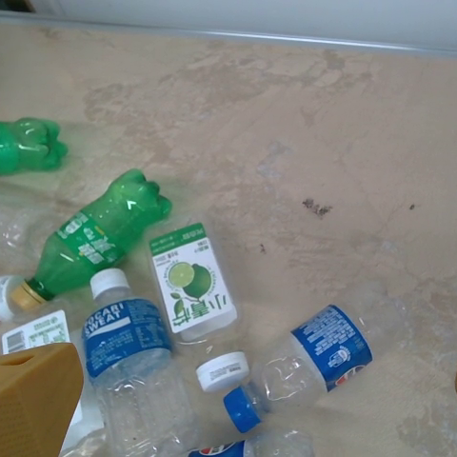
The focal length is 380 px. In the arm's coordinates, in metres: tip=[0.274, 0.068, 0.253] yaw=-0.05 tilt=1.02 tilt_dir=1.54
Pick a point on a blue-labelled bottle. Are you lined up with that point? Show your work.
Blue-labelled bottle: pixel (319, 354)
Going straight down, the gripper lands at: (283, 427)
Gap right in the image ≈ 0.028 m
Gap up in the image ≈ 0.043 m
Image right, in the arm's axes = (cos(yaw), sin(yaw)) = (cos(-0.05), sin(-0.05)) = (0.999, -0.050)
Image up, in the arm's axes = (-sin(yaw), cos(yaw)) = (0.050, 0.999)
Move = gap right × image right + gap up × image up = 0.028 × (0.999, -0.050) + 0.043 × (0.050, 0.999) = (0.030, 0.042) m
New position = tip + move = (0.274, 0.068) + (0.030, 0.042) = (0.304, 0.110) m
Distance to move = √(0.030² + 0.042²) = 0.052 m
Lined up (within 0.02 m)? 0.052 ≥ 0.02, so no
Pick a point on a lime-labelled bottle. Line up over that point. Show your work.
Lime-labelled bottle: pixel (190, 286)
Going straight down, the gripper lands at: (283, 427)
Gap right in the image ≈ -0.075 m
Gap up in the image ≈ 0.104 m
Image right, in the arm's axes = (cos(yaw), sin(yaw)) = (cos(-0.05), sin(-0.05)) = (0.999, -0.050)
Image up, in the arm's axes = (-sin(yaw), cos(yaw)) = (0.050, 0.999)
Move = gap right × image right + gap up × image up = -0.075 × (0.999, -0.050) + 0.104 × (0.050, 0.999) = (-0.070, 0.108) m
New position = tip + move = (0.274, 0.068) + (-0.070, 0.108) = (0.204, 0.176) m
Distance to move = √((-0.070)² + 0.108²) = 0.129 m
Lined up already (within 0.02 m)? 0.129 ≥ 0.02, so no
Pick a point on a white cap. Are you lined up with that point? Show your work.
White cap: pixel (109, 280)
Going straight down, the gripper lands at: (283, 427)
Gap right in the image ≈ -0.146 m
Gap up in the image ≈ 0.109 m
Image right, in the arm's axes = (cos(yaw), sin(yaw)) = (cos(-0.05), sin(-0.05)) = (0.999, -0.050)
Image up, in the arm's axes = (-sin(yaw), cos(yaw)) = (0.050, 0.999)
Move = gap right × image right + gap up × image up = -0.146 × (0.999, -0.050) + 0.109 × (0.050, 0.999) = (-0.140, 0.116) m
New position = tip + move = (0.274, 0.068) + (-0.140, 0.116) = (0.134, 0.184) m
Distance to move = √((-0.140)² + 0.116²) = 0.182 m
Lined up (within 0.02 m)? 0.182 ≥ 0.02, so no
